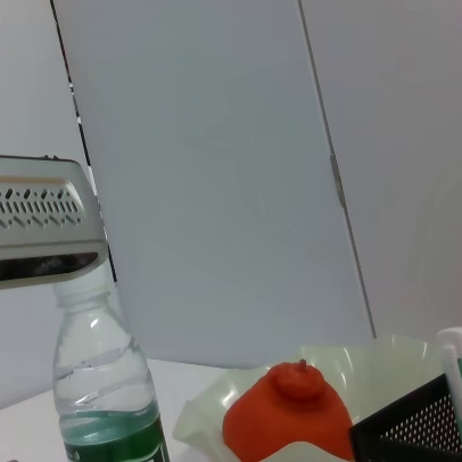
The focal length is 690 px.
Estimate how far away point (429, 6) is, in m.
0.529
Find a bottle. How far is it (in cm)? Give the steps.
Pixel: (105, 395)
Endpoints: (53, 374), (143, 356)
Span in pixels = √((143 - 53)² + (374 - 356)²) = 92 px
Physical span ≈ 5.5 cm
Depth = focal length · physical span / span in pixels = 690 · 5.5 / 92 = 41.2 cm
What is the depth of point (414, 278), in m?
0.583
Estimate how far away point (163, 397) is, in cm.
73.3
